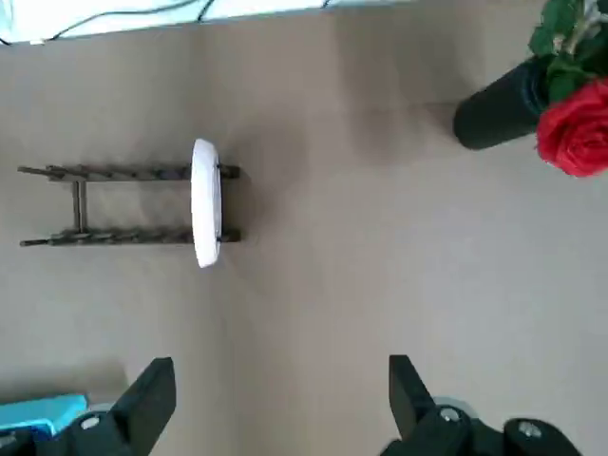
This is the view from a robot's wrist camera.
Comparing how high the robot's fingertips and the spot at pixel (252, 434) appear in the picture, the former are higher.
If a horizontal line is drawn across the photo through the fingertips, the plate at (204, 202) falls above it.
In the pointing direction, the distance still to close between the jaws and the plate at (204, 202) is 0.30 meters.
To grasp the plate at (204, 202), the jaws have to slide left.
